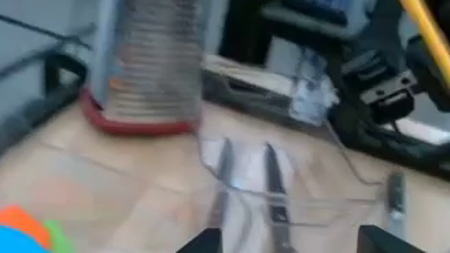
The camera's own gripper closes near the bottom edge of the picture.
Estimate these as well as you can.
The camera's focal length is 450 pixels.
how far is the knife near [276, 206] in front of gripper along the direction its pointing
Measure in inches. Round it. Close to 15 inches.
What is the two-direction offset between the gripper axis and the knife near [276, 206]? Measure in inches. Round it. The gripper should go 1 inch to the right and 7 inches down.
